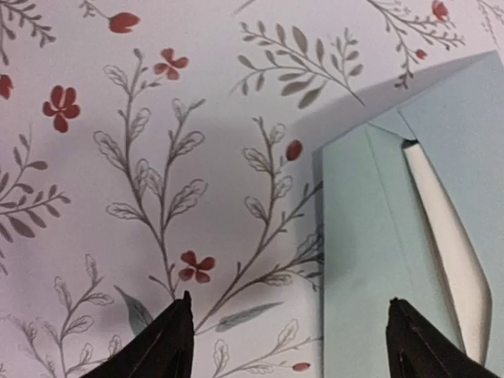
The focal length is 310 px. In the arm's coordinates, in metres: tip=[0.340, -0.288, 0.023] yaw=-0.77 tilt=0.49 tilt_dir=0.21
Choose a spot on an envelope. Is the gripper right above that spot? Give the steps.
Envelope: at (462, 119)
Going straight down, the gripper lands at: (273, 287)
Offset right in the image ≈ 0.095 m
Offset up in the image ≈ 0.069 m
Image right, in the arm's axes = (cos(yaw), sin(yaw)) = (cos(-0.77), sin(-0.77)) = (0.718, -0.696)
Image up, in the arm's axes = (-sin(yaw), cos(yaw)) = (0.696, 0.718)
Move = offset right × image right + offset up × image up = 0.095 × (0.718, -0.696) + 0.069 × (0.696, 0.718) = (0.116, -0.017) m
Goal = tip + move = (0.340, -0.288) + (0.116, -0.017) = (0.456, -0.305) m
Length of the move = √(0.116² + (-0.017)²) = 0.117 m
Lined up (within 0.02 m)? 0.117 ≥ 0.02, so no
